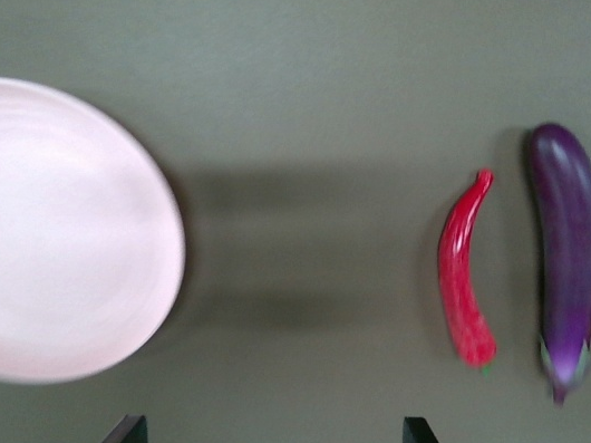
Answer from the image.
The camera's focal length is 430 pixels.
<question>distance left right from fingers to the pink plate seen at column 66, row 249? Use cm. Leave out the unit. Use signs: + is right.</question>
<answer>-15</answer>
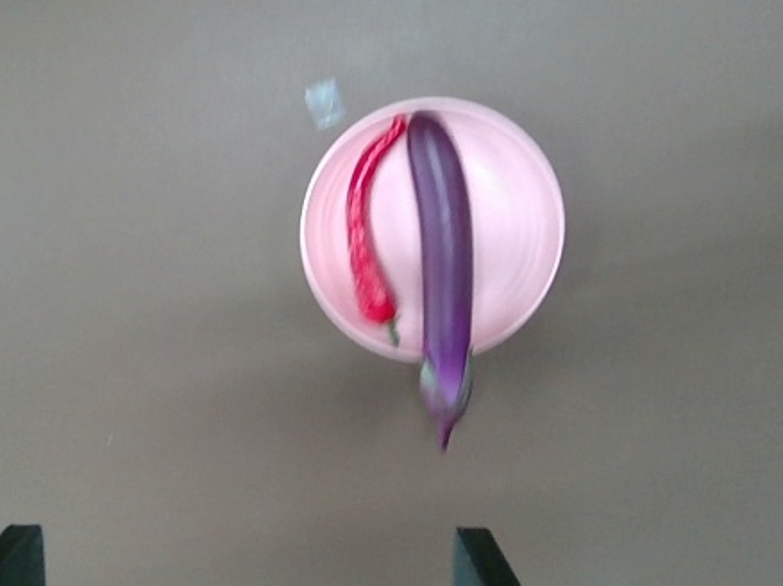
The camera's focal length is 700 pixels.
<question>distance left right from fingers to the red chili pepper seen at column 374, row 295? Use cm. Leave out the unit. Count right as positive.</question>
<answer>7</answer>
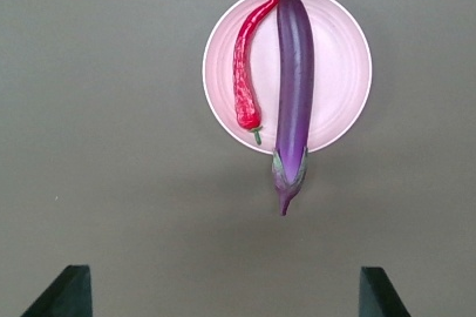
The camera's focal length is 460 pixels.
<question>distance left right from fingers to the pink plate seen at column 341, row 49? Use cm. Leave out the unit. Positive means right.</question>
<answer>11</answer>
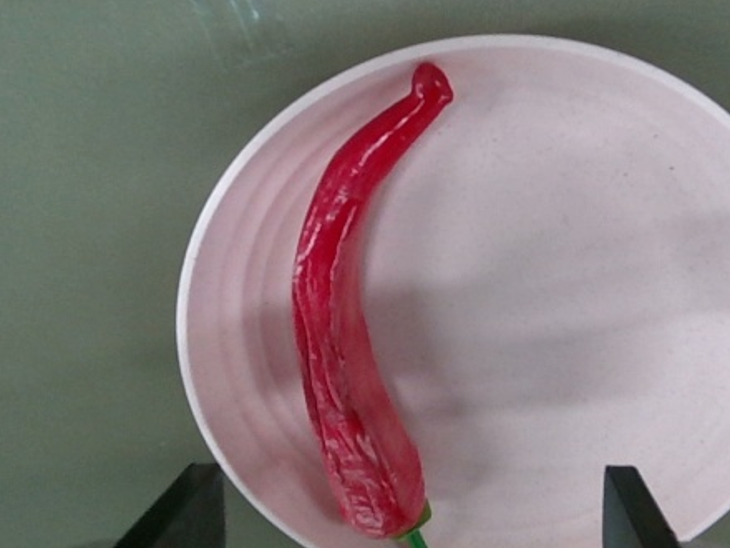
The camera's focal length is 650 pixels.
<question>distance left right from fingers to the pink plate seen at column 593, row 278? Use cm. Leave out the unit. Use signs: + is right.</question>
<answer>6</answer>
